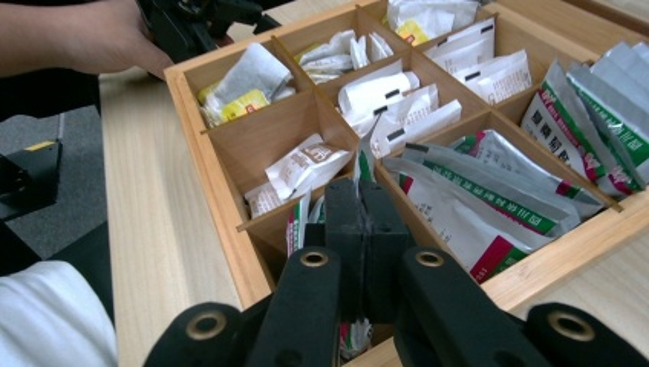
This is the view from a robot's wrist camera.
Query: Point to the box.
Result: [207, 167]
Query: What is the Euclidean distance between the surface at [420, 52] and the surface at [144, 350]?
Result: Roughly 24.4 centimetres
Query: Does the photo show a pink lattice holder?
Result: No
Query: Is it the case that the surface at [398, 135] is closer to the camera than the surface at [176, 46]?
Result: Yes
